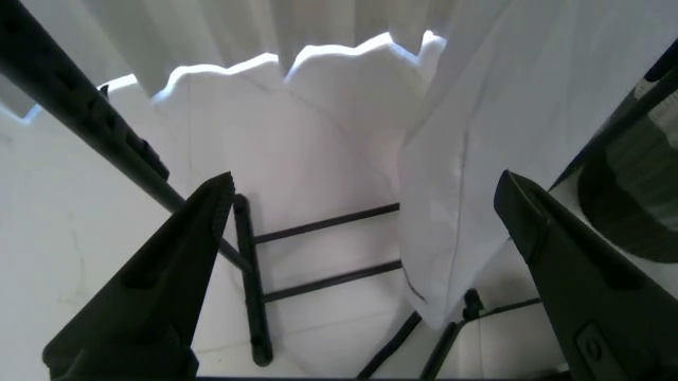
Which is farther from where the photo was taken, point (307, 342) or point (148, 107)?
point (148, 107)

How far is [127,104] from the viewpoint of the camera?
1.05 m

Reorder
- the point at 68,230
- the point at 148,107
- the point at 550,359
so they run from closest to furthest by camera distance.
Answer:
the point at 550,359, the point at 68,230, the point at 148,107

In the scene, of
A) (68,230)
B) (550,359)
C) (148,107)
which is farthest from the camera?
(148,107)

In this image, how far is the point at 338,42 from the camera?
3.657 feet

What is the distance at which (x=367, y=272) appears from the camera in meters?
0.82

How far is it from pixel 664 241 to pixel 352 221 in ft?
2.24

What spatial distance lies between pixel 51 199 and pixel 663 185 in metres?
1.41

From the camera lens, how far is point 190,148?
98.3 centimetres

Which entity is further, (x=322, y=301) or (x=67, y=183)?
(x=67, y=183)

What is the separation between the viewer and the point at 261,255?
84.0 centimetres

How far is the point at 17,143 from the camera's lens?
0.99 metres

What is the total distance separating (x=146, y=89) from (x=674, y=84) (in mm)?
1193

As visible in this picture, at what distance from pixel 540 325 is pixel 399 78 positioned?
2.559 ft

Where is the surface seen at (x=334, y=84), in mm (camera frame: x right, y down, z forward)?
(-7, -338, 1084)

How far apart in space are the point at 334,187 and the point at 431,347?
447 millimetres

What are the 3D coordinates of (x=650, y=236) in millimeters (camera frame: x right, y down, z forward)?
(687, 99, 741)

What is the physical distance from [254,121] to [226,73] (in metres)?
0.22

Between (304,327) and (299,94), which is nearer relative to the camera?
(304,327)

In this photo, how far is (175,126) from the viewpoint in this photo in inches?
40.06

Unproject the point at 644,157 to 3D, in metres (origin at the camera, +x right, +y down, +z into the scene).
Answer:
(0.596, -0.066, 0.657)

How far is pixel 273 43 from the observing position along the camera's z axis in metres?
1.02

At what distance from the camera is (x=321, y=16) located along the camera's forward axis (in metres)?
1.02
